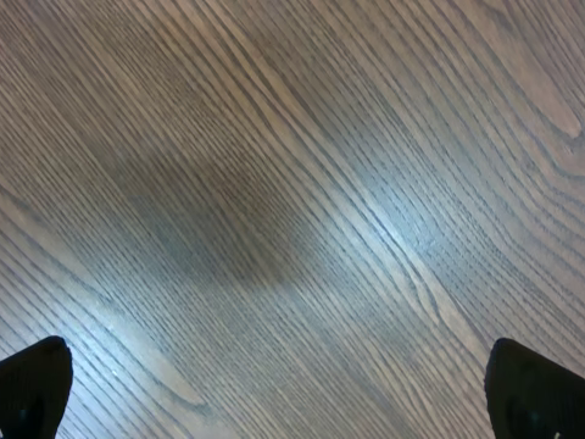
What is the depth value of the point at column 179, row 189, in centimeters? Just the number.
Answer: 22.8
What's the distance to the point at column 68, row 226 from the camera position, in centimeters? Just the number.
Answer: 22.7
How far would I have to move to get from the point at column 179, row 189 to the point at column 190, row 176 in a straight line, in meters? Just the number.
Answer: 0.010
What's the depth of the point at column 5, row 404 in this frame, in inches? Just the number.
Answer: 2.6
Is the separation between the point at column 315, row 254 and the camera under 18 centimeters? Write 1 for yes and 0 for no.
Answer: 0
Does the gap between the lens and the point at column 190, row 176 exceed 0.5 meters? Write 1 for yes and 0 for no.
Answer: 0
